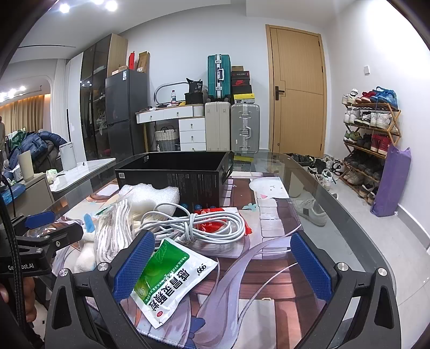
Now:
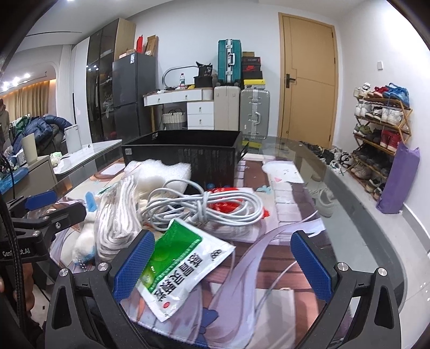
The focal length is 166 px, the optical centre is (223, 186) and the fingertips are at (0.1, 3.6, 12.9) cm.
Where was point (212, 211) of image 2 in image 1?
[198, 231]
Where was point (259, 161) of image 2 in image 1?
[246, 178]
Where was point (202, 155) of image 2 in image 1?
[189, 179]
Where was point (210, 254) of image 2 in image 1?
[196, 269]
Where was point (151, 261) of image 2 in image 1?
[145, 276]
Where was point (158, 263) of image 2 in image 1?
[151, 278]
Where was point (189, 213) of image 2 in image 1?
[178, 233]
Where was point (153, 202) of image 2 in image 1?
[145, 224]
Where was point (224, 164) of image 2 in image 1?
[209, 187]
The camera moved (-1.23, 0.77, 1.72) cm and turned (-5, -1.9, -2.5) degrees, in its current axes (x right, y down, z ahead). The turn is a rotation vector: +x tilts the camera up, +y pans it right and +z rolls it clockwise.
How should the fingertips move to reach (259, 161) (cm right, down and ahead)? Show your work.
Same point in image 1: (246, 178)
Lens distortion: small
Without the rotation = (246, 178) rotated by (5, 1.9, 2.5) degrees = (252, 164)
Parallax in x = 252 − 259 = -7 px, too small to triangulate
Estimated depth ≈ 36.5 cm
Right of the camera ≈ 8.1 cm
Down from the camera ≈ -5.6 cm
From the fingertips = (right, down, depth) − fingertips = (8.1, -5.6, 36.5) − (0.1, 3.6, 12.9) = (8.0, -9.2, 23.6) cm
Between the fingers? no
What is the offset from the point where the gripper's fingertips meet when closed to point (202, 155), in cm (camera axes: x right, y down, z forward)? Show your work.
Same point in image 1: (189, 179)
Lens distortion: small
Without the rotation = (189, 179) rotated by (5, 1.9, 2.5) degrees = (195, 163)
Parallax in y = 163 − 155 = 8 px, too small to triangulate
Estimated depth ≈ 19.9 cm
Right of the camera = (x − centre x) × depth / focal length = (202 − 223) × 19.9 / 166 = -2.5 cm
Down from the camera = (y − centre y) × depth / focal length = (155 − 186) × 19.9 / 166 = -3.7 cm
From the fingertips = (right, down, depth) − fingertips = (-2.5, -3.7, 19.9) − (0.1, 3.6, 12.9) = (-2.6, -7.3, 7.0) cm
Between the fingers? no
